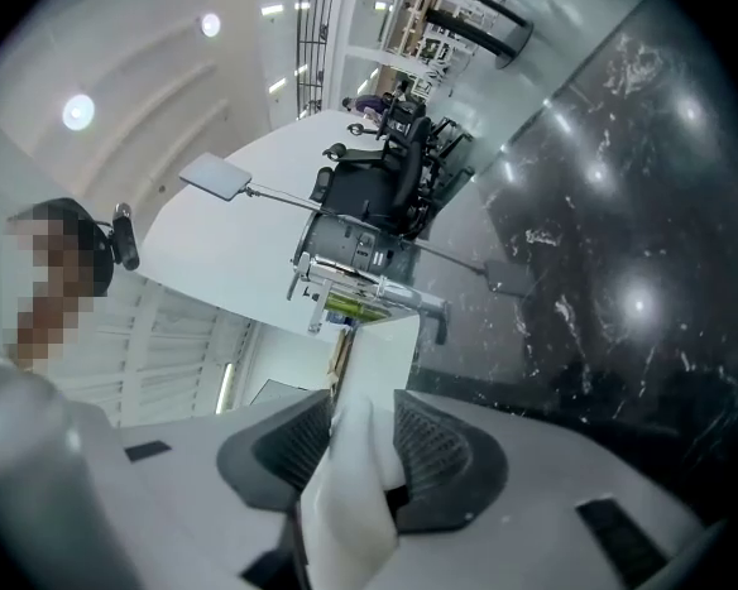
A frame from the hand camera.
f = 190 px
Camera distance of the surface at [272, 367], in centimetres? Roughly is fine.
395 cm

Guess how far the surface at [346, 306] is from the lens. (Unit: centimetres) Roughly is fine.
63 cm

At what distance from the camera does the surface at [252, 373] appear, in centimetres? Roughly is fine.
378 cm

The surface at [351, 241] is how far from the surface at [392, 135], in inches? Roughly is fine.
33 in

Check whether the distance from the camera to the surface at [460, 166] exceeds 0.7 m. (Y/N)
Y

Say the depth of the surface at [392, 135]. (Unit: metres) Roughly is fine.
1.14 m

